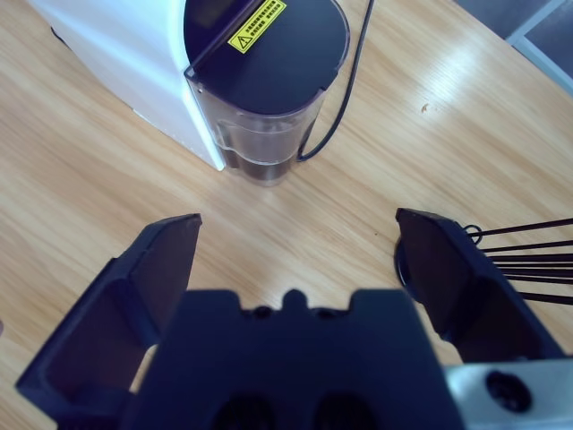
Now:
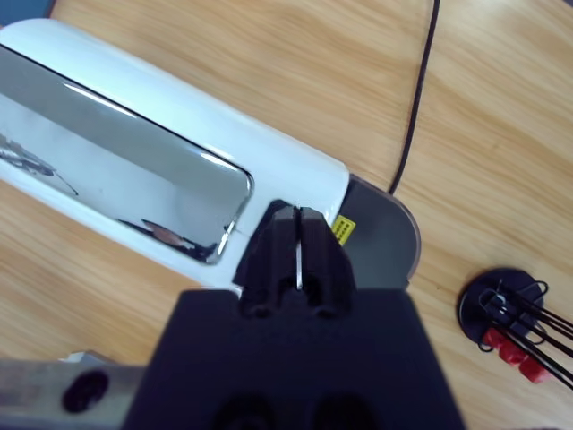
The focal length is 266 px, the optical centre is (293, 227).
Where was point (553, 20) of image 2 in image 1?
[466, 24]
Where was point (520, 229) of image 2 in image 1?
[450, 184]
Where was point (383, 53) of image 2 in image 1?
hidden
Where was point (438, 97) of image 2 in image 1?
[374, 59]
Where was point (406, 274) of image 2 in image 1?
[331, 64]
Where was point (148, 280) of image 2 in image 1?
[40, 184]
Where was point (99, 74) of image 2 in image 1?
out of view
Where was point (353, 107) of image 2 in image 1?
hidden
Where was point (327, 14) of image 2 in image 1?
out of view
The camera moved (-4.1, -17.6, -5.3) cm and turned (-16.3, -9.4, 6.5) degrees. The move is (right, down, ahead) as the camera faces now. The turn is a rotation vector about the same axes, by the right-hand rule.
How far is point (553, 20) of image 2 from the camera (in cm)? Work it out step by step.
In image 1: (466, 24)
Lens distortion: too large to triangulate
Depth by eye ≈ 28.9 cm
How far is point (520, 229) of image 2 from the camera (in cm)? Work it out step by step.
In image 1: (450, 184)
Lens distortion: small
Without the rotation = (450, 184) rotated by (16.3, 9.4, -6.5) degrees = (527, 62)
Parallax in y = 62 - 229 = -167 px
Pixels from centre = 62 - 227 = -165 px
Depth = (focal length * move down - pixels from centre * move ahead) / parallax = (266 * (-17.6) - (-165) * (-5.3)) / (-167) = (-4681.6 - 874.5) / (-167) = -5556.1 / (-167) = 33.3 cm
